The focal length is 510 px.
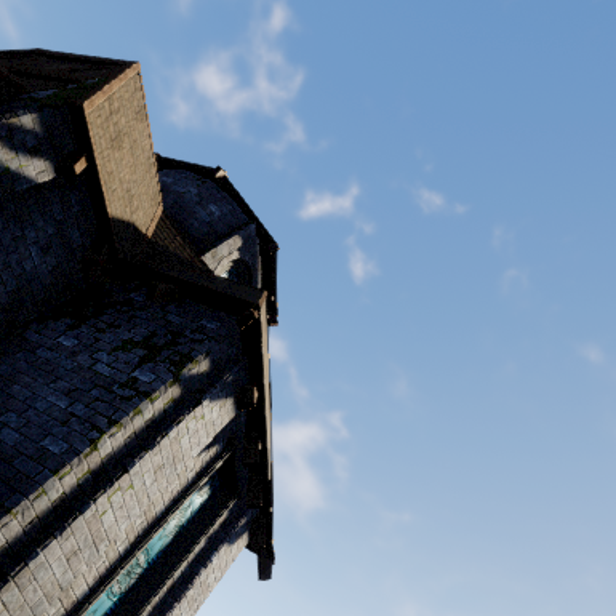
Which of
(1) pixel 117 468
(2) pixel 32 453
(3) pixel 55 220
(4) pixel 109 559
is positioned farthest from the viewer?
(3) pixel 55 220

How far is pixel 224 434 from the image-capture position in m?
9.00

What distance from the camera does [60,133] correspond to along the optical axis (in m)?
7.81

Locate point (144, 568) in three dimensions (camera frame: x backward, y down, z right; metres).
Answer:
(-8.27, 4.36, -2.74)

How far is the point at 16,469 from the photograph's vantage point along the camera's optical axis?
5825mm

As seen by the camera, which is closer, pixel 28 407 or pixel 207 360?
pixel 28 407

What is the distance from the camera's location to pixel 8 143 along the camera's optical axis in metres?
7.18

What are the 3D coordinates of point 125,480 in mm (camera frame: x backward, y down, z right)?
(-6587, 2284, -2414)

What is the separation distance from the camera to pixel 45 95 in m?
8.08

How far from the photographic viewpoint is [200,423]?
7.80 m

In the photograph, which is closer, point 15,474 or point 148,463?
point 15,474

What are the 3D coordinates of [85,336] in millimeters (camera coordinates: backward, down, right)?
(-7986, 476, -3501)

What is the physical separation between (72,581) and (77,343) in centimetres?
336

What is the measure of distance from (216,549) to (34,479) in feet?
16.3

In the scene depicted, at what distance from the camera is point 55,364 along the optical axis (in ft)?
24.4

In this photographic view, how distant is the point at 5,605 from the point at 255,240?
36.8 ft

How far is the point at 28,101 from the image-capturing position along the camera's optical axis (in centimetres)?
771

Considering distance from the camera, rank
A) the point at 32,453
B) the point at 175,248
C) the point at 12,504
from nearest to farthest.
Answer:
the point at 12,504 < the point at 32,453 < the point at 175,248

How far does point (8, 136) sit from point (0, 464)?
14.4ft

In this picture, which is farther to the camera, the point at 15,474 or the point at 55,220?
the point at 55,220

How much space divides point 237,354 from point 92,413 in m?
2.63

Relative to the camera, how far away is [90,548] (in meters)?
6.34

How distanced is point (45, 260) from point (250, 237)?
22.9ft
